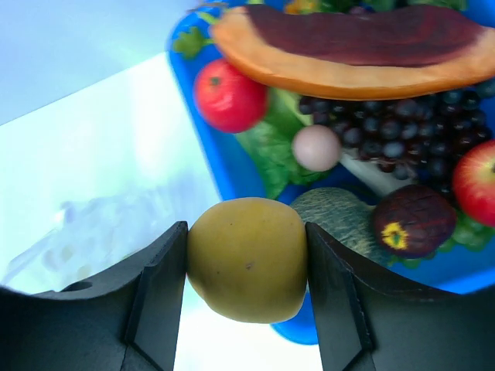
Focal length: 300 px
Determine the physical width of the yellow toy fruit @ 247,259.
around 37mm
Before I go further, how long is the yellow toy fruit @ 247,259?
around 52mm
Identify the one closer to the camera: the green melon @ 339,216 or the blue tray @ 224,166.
the green melon
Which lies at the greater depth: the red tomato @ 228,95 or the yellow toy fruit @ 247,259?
the red tomato
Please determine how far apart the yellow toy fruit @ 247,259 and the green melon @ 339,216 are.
around 191mm
